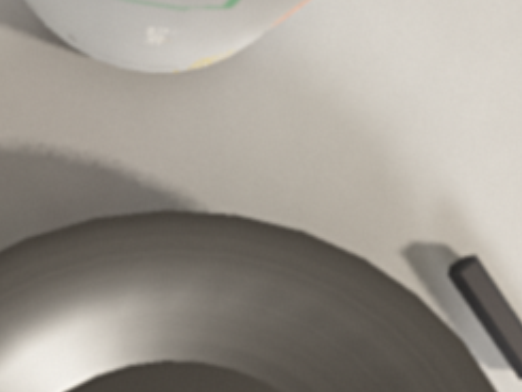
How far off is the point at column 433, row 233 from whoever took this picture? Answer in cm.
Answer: 19cm, roughly.
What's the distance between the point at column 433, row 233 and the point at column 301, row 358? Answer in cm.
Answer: Looks like 4cm.
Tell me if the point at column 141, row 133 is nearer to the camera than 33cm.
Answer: yes
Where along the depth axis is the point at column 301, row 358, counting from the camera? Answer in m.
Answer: Somewhere near 0.18m.
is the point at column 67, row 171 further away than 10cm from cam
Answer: yes
